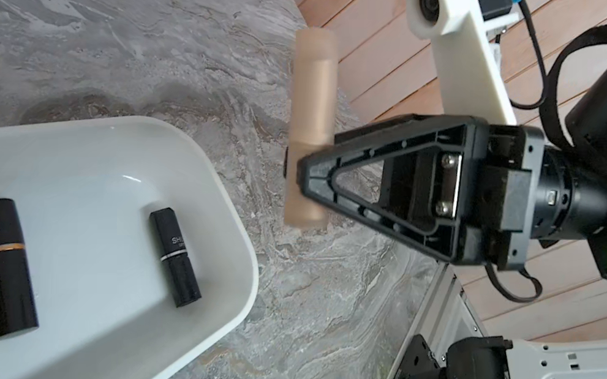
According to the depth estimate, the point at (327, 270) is fifty centimetres from the camera.
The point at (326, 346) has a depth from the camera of forty-six centimetres.
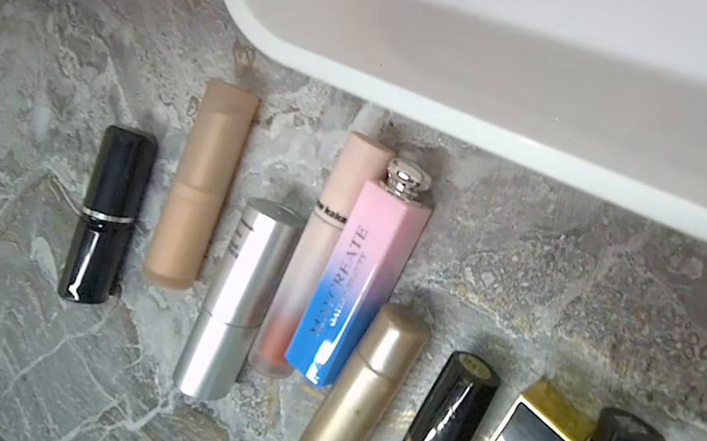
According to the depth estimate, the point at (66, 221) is thirty-three centimetres from the camera.
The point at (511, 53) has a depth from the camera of nineteen centimetres.
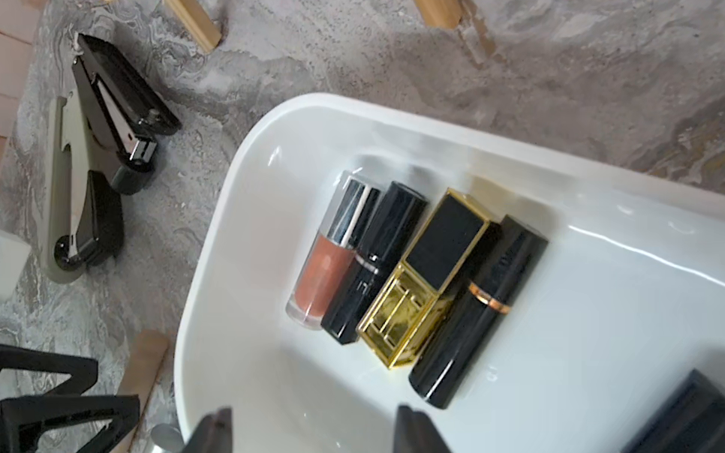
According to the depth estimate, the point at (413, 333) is twenty-three centimetres from the camera.
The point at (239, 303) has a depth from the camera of twenty-six centimetres.
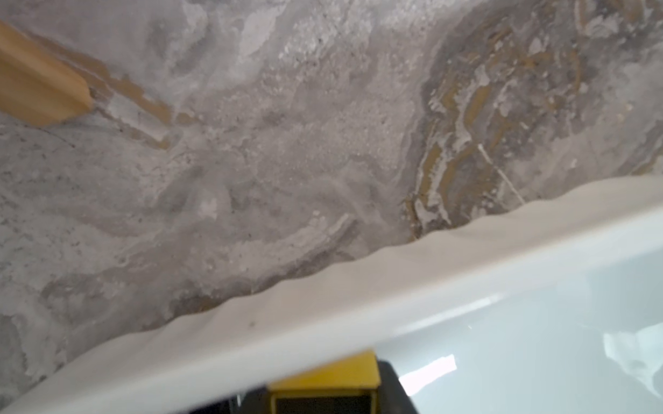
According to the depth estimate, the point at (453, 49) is eleven centimetres from the camera.
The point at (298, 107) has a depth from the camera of eleven centimetres.
